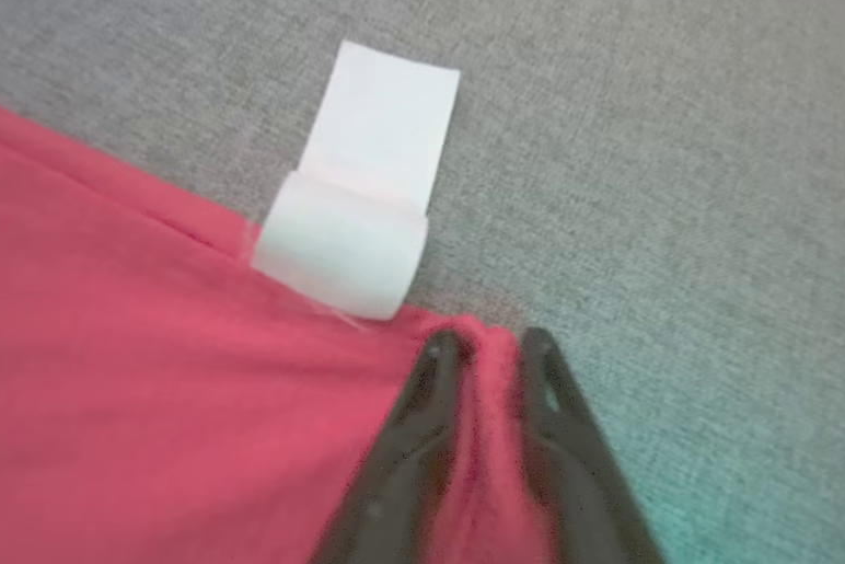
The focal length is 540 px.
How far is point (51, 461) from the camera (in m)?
0.077
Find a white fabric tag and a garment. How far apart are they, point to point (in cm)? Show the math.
White fabric tag: at (342, 240), depth: about 8.9 cm
Garment: at (83, 413), depth: about 7.9 cm
Gap in the image plane: about 4.5 cm
Depth gap = 8.9 - 7.9 = 1.0 cm
Distance = sqrt(gap in the image plane^2 + depth gap^2) = sqrt(4.5^2 + 1.0^2) = 4.6 cm
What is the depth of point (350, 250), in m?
0.089
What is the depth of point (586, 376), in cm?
10.1
